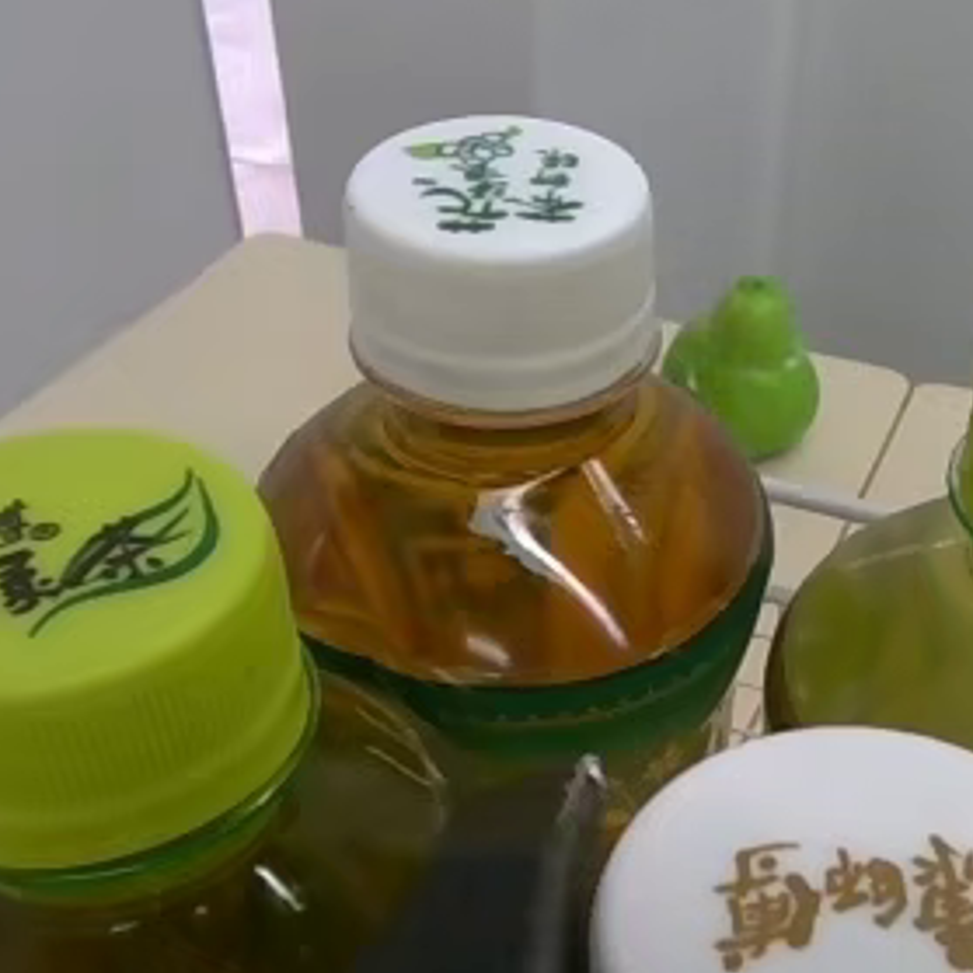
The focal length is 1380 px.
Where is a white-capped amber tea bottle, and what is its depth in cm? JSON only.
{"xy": [524, 528], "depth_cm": 14.3}
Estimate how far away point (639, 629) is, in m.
0.15
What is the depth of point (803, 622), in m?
0.15
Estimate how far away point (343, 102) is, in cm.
88.9
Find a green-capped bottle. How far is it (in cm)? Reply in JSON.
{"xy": [144, 838], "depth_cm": 9.6}
